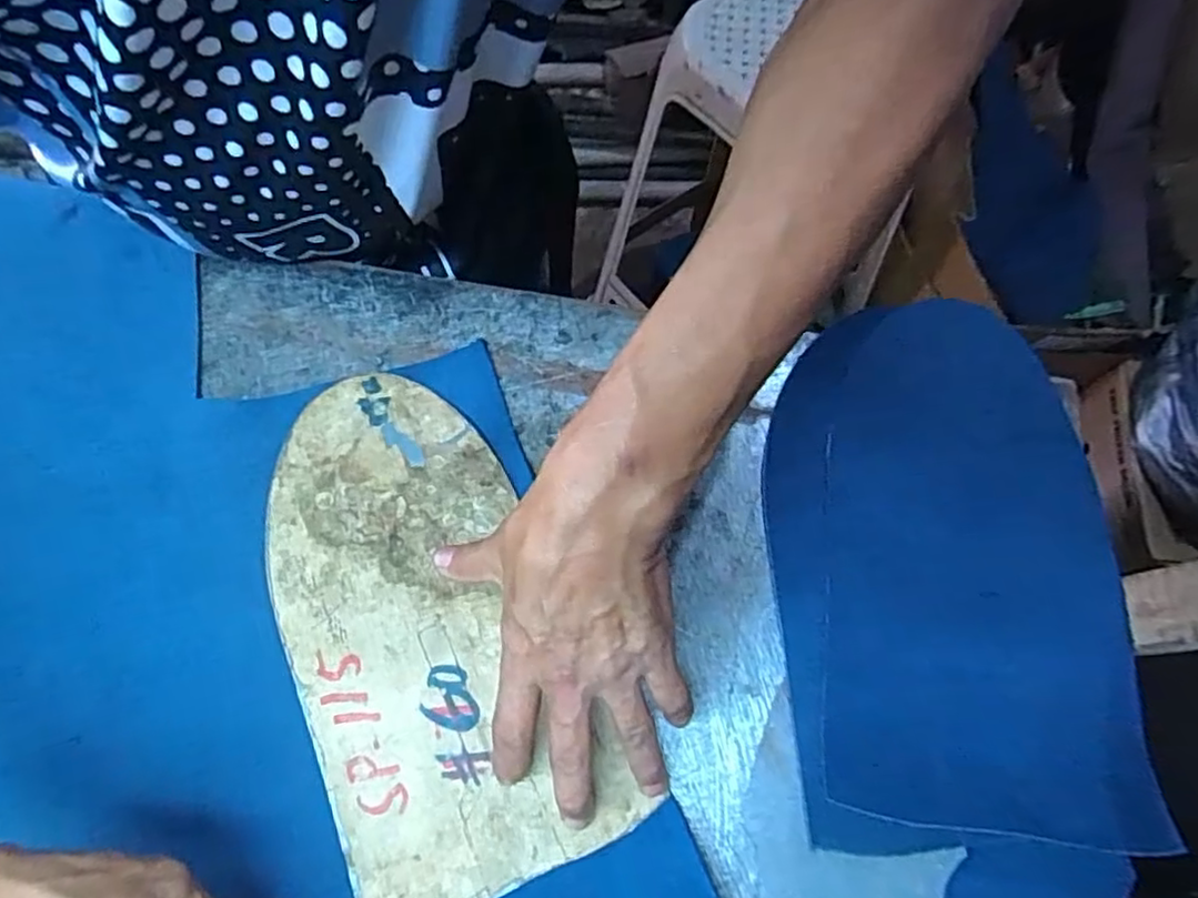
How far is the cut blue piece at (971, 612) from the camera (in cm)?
37.8
